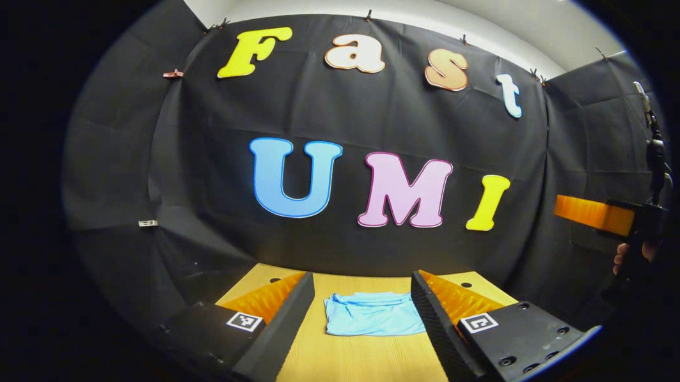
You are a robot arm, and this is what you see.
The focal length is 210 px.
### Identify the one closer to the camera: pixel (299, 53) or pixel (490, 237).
In this photo, of pixel (299, 53) and pixel (490, 237), the one closer to the camera is pixel (299, 53).

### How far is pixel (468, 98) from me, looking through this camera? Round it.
The depth of pixel (468, 98) is 64 cm.

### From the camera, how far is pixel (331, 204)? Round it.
Pixel (331, 204) lies at roughly 76 cm from the camera.

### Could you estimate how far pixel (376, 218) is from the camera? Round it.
The camera depth at pixel (376, 218) is 76 cm.

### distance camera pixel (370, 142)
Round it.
The camera depth at pixel (370, 142) is 70 cm.

